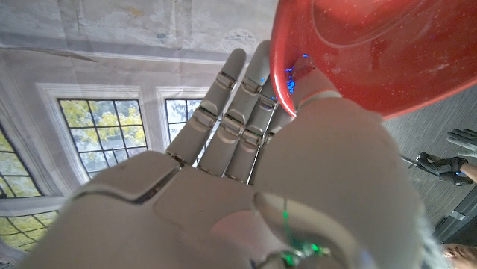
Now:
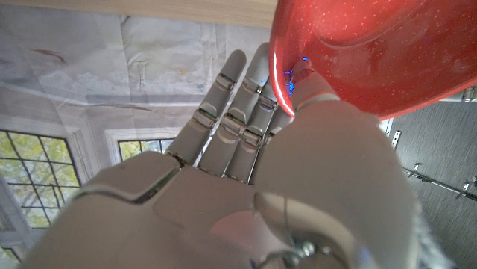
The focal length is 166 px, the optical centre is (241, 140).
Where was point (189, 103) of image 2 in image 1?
[148, 56]
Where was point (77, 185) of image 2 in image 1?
[10, 150]
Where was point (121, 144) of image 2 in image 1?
[63, 103]
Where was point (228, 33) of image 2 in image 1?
out of view
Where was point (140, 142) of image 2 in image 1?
[88, 101]
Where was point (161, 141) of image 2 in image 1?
[115, 102]
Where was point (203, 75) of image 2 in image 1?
[164, 21]
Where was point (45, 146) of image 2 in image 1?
out of view
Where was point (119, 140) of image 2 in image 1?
[59, 98]
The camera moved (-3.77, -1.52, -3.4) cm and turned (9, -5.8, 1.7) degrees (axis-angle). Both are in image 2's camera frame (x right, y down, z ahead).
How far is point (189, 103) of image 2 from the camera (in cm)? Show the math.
In image 1: (148, 56)
Lens distortion: small, but non-square pixels can throw off triangulation
Depth by eye ~ 48.5 cm
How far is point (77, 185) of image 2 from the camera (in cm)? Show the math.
In image 1: (10, 150)
Lens distortion: small
Without the rotation = (10, 150) rotated by (-9, 5.8, -1.7) degrees = (50, 180)
Parallax in x = 50 - 77 = -27 px
Pixels from centre = 50 - 241 = -191 px
Depth = (focal length * move right - pixels from centre * move ahead) / parallax = (166 * (-3.77) - (-191) * (-3.4)) / (-27) = (-625.82 - 649.4) / (-27) = -1275.22 / (-27) = 47.2 cm
